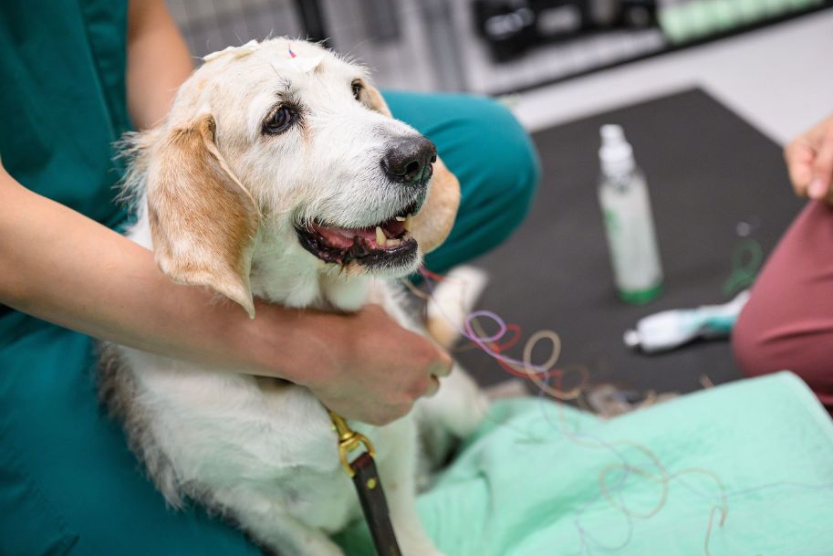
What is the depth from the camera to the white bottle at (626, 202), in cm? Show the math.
Edge pixels: (610, 123), (645, 302)
Actual span across the line of sight ≈ 32.8 cm
Apparent span = sqrt((645 - 610)^2 + (302 - 123)^2) = 182 px
Focal length ≈ 940 px
Depth = focal length * actual span / apparent span = 940 * 32.8 / 182 = 169.4 cm
